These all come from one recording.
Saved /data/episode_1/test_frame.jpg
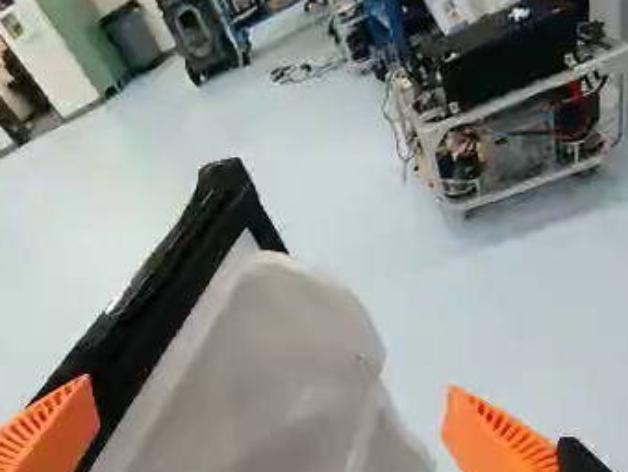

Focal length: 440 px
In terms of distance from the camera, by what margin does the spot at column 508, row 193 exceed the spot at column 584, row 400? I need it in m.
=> 0.49m
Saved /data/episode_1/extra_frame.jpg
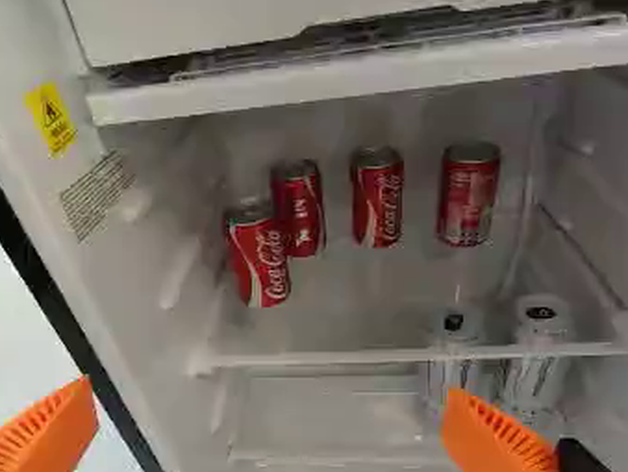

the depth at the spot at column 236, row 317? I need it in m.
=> 0.52m
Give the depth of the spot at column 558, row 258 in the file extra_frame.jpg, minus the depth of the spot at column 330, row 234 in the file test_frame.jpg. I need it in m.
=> -1.20m
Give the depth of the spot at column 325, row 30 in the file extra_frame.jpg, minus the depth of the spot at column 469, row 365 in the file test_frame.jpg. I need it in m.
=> -0.78m
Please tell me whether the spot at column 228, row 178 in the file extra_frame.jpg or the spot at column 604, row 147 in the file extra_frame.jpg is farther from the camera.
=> The spot at column 228, row 178 in the file extra_frame.jpg
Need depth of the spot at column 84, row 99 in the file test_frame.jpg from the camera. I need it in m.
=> 6.44m
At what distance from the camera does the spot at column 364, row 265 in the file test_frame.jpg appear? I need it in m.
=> 1.49m
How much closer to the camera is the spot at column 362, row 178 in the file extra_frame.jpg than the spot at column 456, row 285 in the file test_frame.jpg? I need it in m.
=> 0.77m
